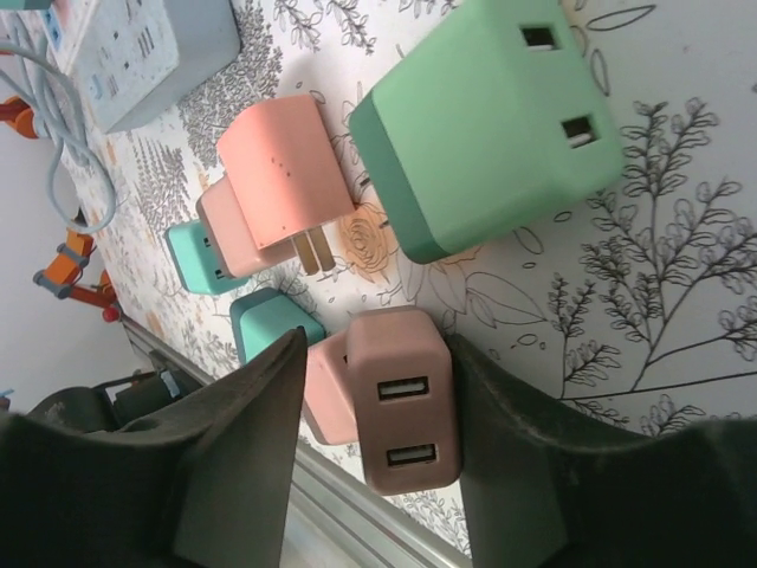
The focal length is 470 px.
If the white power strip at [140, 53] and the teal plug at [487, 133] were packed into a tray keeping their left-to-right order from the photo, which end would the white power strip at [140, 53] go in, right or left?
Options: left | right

left

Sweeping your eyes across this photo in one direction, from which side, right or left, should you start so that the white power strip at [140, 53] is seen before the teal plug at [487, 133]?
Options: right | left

left

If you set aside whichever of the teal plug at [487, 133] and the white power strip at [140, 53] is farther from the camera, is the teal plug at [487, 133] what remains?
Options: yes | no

yes

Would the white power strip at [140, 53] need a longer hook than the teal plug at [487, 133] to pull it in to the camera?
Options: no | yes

yes

